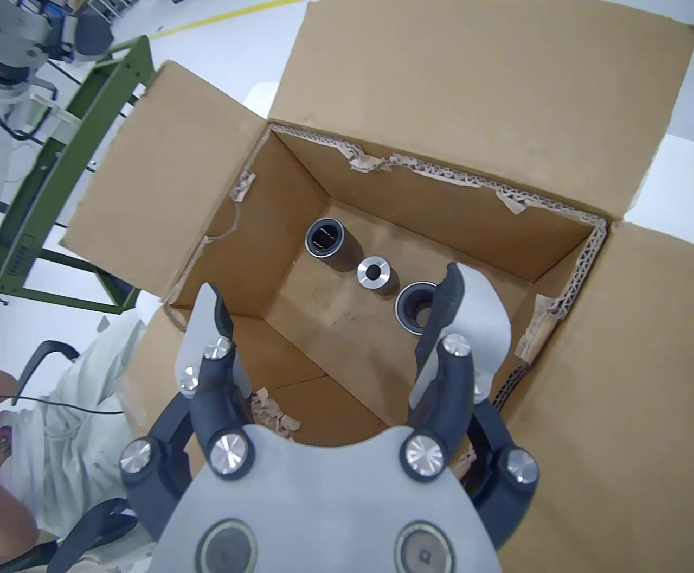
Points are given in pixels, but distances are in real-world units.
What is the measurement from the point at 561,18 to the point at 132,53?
825 mm

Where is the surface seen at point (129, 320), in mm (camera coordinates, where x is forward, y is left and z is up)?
(529, 443, -93)

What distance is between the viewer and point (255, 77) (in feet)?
5.441

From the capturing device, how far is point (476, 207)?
19.1 cm

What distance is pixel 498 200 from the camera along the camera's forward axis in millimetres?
169

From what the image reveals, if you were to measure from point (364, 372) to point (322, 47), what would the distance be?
0.343 m

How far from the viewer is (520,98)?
0.147 meters

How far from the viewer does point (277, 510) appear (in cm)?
4.9

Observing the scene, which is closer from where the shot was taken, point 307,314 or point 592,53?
point 592,53

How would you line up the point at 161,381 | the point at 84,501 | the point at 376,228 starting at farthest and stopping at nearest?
the point at 84,501 → the point at 376,228 → the point at 161,381

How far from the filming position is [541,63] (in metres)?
0.140

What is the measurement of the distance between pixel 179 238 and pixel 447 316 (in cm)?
27.5

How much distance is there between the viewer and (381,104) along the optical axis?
0.195 m

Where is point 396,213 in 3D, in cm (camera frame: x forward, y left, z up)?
(30.3, -6.7, 7.4)

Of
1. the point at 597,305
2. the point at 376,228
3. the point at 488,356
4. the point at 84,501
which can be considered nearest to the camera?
the point at 488,356

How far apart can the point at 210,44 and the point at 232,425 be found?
3.037m

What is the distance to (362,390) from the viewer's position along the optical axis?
31.2cm

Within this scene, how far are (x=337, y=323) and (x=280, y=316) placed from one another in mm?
95

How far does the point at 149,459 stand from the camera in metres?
0.064

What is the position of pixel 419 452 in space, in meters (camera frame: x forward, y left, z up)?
(0.057, -0.018, -0.040)

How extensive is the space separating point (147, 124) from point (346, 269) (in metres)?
0.265

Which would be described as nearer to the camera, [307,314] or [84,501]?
[307,314]

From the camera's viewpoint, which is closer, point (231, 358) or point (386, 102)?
point (231, 358)
